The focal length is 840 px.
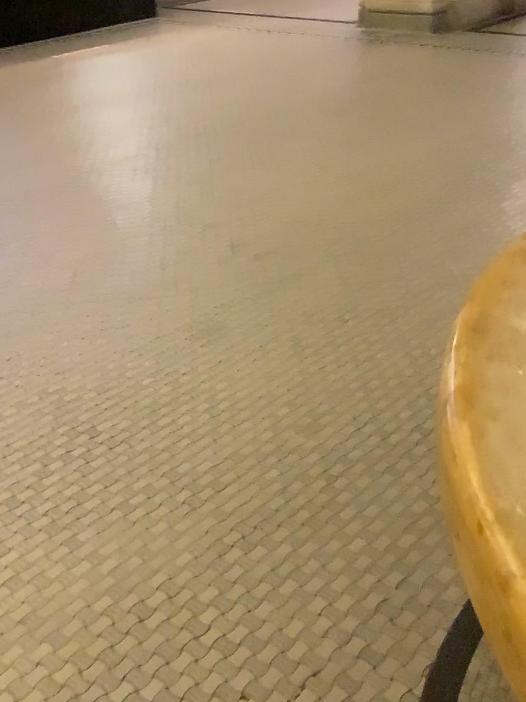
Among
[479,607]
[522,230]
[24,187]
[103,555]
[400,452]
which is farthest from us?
[24,187]

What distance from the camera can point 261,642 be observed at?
1626 millimetres

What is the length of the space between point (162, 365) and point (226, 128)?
273cm

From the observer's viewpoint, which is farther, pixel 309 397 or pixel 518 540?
pixel 309 397

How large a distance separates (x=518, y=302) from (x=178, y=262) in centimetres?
231

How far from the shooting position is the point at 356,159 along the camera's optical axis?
14.3 ft

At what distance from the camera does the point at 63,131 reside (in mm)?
5022

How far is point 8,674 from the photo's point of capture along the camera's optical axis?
158cm

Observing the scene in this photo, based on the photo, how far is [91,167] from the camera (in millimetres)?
4398

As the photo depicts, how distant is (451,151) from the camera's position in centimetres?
442

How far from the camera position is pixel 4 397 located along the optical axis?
246 cm

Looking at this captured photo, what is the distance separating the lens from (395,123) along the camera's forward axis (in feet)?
16.1

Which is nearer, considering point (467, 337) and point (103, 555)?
point (467, 337)

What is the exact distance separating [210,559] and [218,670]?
1.00ft

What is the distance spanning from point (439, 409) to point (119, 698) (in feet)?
3.13

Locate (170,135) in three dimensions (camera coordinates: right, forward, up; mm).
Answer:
(-530, 4850, 1231)

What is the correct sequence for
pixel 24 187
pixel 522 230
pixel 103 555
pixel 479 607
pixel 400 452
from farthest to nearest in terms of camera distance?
1. pixel 24 187
2. pixel 522 230
3. pixel 400 452
4. pixel 103 555
5. pixel 479 607

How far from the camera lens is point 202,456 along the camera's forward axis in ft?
7.10

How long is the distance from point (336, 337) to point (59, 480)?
1035 millimetres

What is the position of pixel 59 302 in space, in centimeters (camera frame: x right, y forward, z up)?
(-73, 302, 17)

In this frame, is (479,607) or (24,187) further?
(24,187)

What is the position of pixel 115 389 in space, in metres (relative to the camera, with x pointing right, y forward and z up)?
(-0.44, 2.47, -0.11)

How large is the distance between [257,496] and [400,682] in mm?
613
